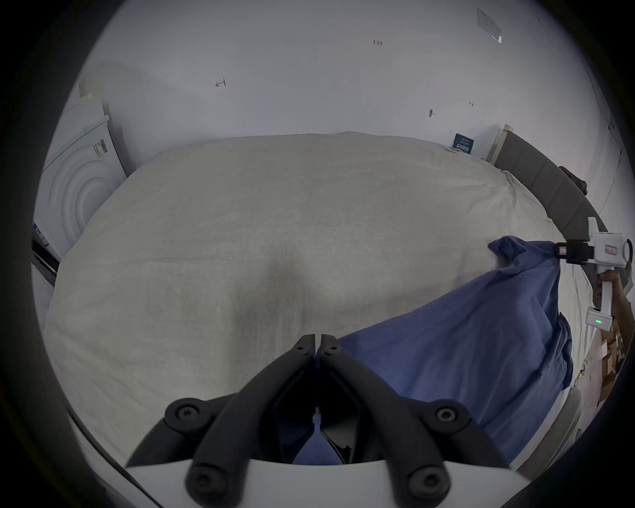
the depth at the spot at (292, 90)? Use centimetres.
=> about 57.0 centimetres
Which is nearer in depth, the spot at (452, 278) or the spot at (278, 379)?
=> the spot at (278, 379)
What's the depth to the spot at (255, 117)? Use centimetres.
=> about 64.1 centimetres
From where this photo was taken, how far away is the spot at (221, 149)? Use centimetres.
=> about 55.2 centimetres
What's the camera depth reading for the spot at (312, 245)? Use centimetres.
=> about 27.2 centimetres
